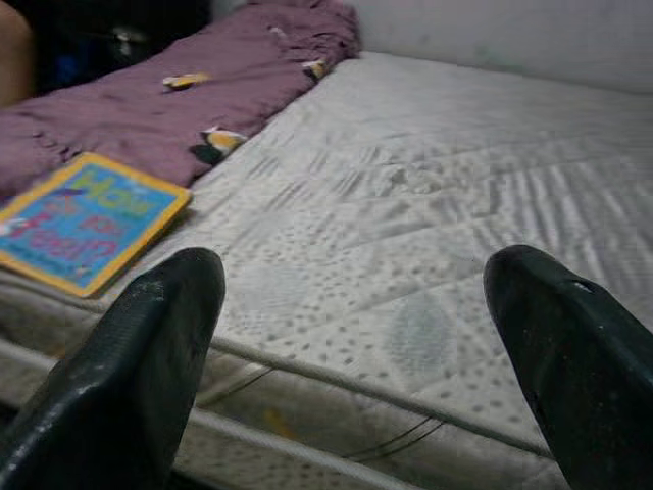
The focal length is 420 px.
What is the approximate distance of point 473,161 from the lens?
729mm

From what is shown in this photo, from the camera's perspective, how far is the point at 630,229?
0.588 metres

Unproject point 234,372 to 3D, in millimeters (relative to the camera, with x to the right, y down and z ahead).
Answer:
(-82, 110, 359)

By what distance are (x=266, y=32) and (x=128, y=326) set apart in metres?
1.314

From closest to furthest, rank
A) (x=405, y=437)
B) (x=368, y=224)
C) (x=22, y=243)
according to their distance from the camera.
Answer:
1. (x=405, y=437)
2. (x=22, y=243)
3. (x=368, y=224)

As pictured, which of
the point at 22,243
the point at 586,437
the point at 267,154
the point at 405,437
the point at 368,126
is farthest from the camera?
the point at 368,126

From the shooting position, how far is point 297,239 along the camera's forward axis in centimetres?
50.1

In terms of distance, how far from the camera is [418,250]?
501mm

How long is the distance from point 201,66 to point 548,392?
105.9cm

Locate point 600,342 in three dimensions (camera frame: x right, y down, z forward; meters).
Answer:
(0.040, 0.014, 0.061)

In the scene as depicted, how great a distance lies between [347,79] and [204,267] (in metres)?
1.102

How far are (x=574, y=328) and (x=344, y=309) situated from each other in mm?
351

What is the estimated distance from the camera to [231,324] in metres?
0.388

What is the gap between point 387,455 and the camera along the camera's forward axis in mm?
333

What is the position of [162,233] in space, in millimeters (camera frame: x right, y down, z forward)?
(-197, -14, 492)

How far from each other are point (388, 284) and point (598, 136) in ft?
2.469

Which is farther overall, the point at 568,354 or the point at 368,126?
the point at 368,126

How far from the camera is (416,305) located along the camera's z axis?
16.68 inches

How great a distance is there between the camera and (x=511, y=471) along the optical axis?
1.025 feet

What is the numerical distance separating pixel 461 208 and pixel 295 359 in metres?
0.353

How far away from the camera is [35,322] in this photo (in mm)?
400

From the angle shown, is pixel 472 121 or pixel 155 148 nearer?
pixel 155 148

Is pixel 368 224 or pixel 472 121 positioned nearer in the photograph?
pixel 368 224
